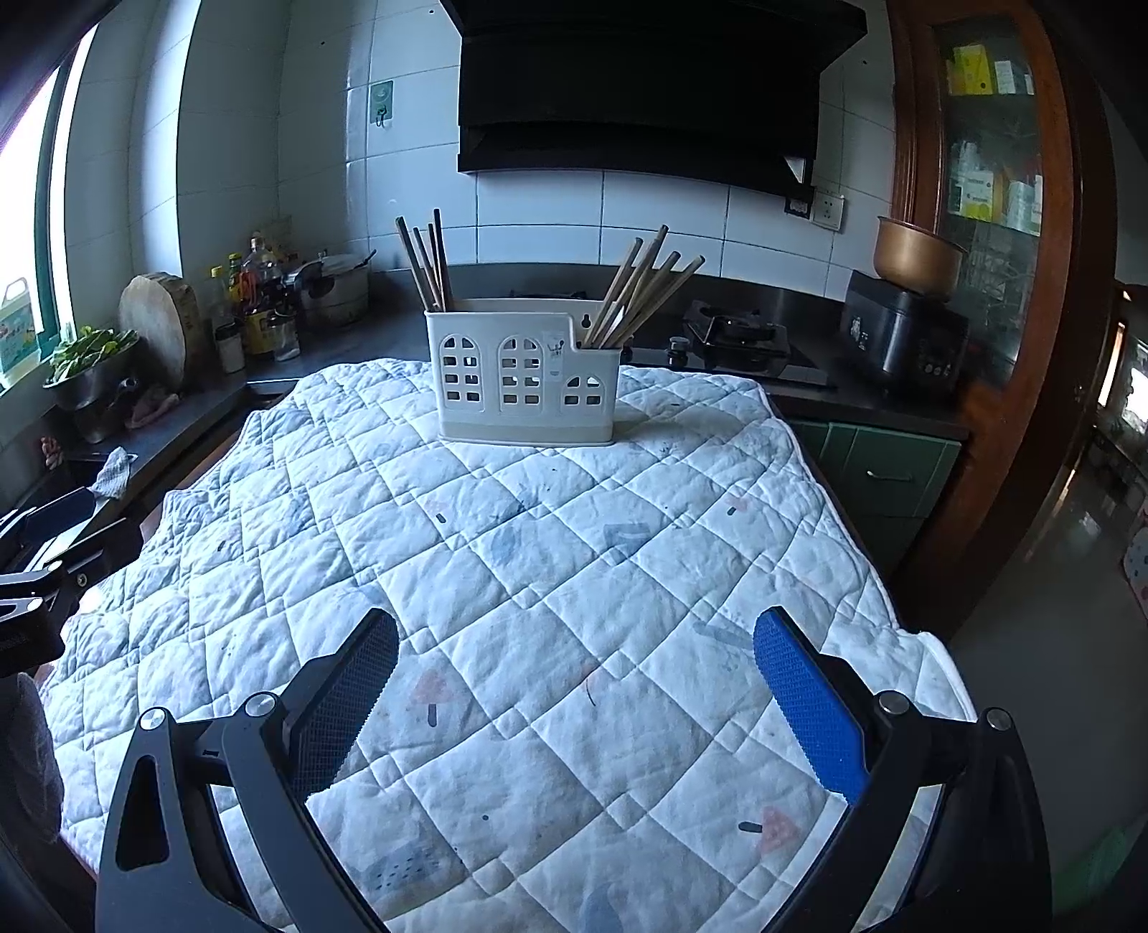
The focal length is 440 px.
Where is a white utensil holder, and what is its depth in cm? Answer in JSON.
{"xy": [511, 370], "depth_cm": 41.7}
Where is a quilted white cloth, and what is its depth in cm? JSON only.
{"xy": [575, 749], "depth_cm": 20.7}
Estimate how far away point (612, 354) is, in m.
0.413
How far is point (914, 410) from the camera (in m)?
0.696
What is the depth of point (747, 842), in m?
0.157
